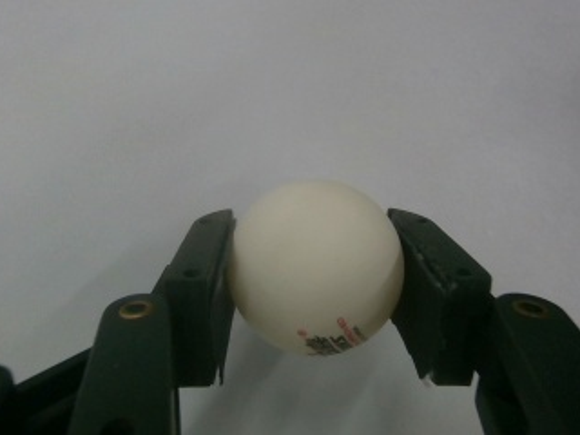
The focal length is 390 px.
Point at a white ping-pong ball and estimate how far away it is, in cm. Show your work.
Pixel: (316, 260)
Edges: (315, 182), (315, 354)
Size in the image = 354 - 182 = 172 px
Physical size: about 3.1 cm
Depth = focal length * physical size / size in the image = 390 * 3.1 / 172 = 7.0 cm
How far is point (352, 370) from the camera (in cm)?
12.2
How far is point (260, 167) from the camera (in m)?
0.159
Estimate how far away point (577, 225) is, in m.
0.161
